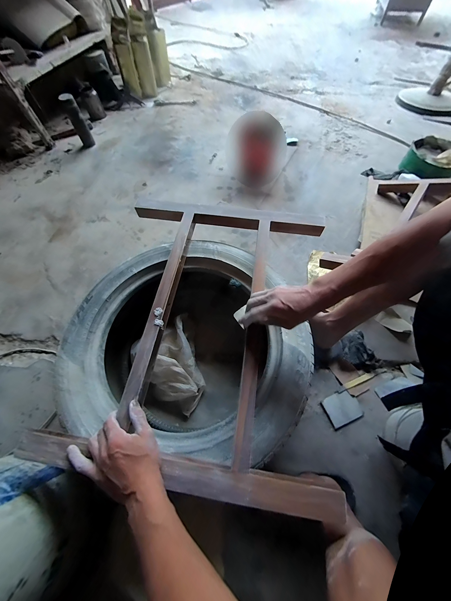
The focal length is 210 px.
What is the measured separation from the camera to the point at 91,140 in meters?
1.174

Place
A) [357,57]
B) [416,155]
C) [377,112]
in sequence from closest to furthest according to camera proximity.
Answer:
[416,155] < [377,112] < [357,57]

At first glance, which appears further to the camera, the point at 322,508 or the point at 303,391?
the point at 303,391

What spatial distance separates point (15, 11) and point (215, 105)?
103.2 cm

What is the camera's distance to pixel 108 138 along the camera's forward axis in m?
1.215

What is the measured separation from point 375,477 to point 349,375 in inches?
9.60

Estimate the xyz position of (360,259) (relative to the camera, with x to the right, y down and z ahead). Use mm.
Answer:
(221, -67, 346)

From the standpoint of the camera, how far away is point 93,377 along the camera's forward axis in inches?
18.12

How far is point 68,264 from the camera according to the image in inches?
32.43

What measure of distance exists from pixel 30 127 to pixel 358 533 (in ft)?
6.805

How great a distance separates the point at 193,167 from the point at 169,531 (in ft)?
4.247

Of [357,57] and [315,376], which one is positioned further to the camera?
[357,57]

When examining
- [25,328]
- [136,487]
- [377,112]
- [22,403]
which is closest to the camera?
[136,487]

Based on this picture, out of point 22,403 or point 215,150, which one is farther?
point 215,150

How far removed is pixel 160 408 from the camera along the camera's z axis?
1.947 feet

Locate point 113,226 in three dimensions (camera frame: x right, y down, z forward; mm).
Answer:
(-484, -322, 918)

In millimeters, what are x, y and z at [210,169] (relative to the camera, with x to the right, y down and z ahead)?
(-75, -675, 1093)

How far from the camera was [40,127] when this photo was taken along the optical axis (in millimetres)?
1104

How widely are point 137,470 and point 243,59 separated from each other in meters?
2.746

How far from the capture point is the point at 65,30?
3.780ft

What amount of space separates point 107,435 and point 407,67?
2928 mm

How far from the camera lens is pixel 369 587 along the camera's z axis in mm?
226

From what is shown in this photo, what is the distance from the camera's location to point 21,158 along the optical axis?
1117 mm
